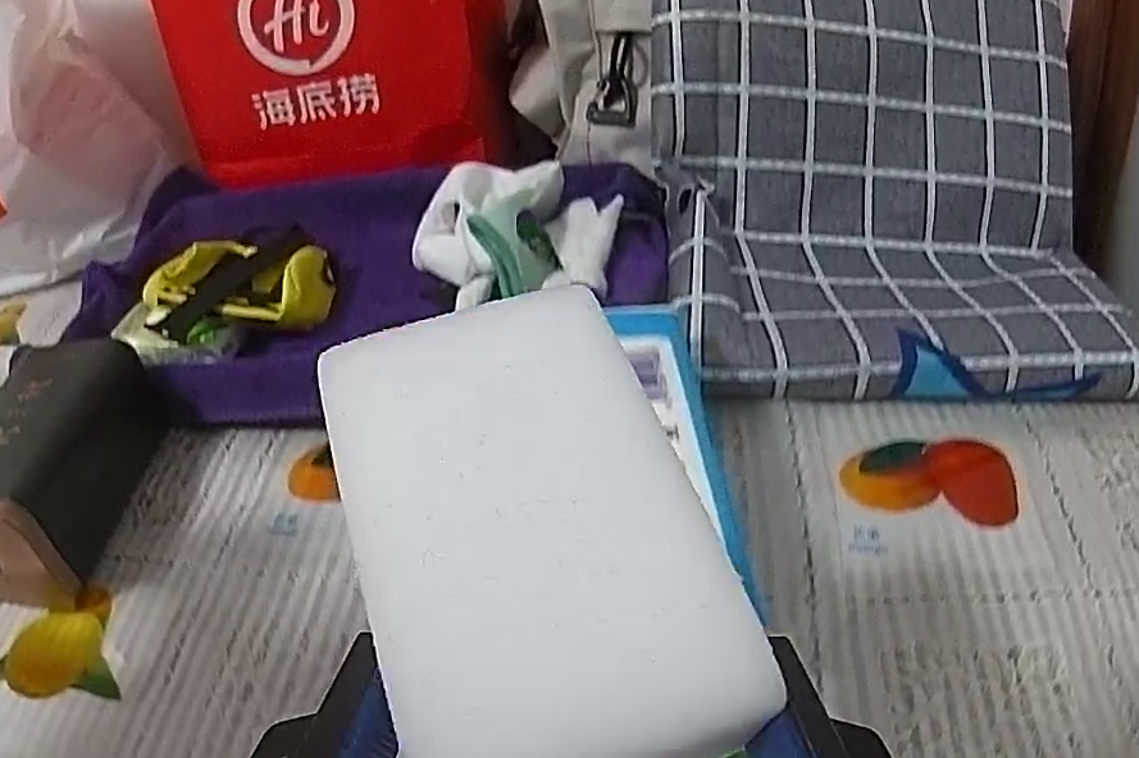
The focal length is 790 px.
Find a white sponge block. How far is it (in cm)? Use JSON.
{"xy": [568, 635], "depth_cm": 9.8}
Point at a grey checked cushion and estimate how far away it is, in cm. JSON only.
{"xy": [860, 86], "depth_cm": 40.0}
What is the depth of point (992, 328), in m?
0.35
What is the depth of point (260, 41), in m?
0.45
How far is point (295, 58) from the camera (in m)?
0.46
